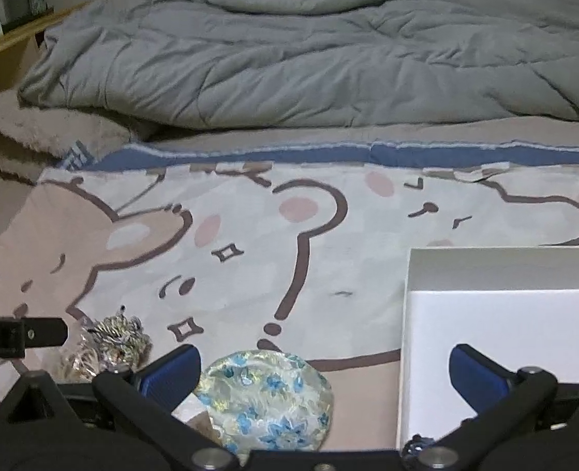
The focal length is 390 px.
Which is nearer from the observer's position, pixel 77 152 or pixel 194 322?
pixel 194 322

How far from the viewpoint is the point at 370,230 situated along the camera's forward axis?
0.399 metres

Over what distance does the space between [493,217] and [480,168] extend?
0.332ft

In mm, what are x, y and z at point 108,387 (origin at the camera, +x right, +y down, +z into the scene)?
(-43, 34, 77)

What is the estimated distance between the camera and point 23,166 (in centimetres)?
67.1

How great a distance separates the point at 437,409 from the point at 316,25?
31.39 inches

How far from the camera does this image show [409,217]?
40.7 cm

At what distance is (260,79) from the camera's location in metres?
0.649

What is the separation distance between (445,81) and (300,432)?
60.1 cm

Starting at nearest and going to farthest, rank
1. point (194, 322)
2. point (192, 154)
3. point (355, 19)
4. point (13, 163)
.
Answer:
point (194, 322), point (192, 154), point (13, 163), point (355, 19)

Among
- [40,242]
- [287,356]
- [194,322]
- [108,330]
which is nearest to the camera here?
[287,356]

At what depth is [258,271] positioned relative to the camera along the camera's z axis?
0.378 meters

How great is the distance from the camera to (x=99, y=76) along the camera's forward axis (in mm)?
624

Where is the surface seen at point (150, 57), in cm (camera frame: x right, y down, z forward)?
(-27.1, -33.7, 64.7)

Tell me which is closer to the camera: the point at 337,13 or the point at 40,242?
the point at 40,242

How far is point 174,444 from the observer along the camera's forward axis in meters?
0.058

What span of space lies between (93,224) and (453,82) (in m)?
0.622

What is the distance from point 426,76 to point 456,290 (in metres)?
0.442

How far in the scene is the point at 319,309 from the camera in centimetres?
33.2

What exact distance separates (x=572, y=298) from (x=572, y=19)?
792mm

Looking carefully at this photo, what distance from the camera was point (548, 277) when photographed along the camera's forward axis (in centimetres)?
28.6

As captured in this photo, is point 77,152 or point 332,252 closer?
point 332,252

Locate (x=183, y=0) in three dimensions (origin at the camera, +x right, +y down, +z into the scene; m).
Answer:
(-0.273, -0.577, 0.799)
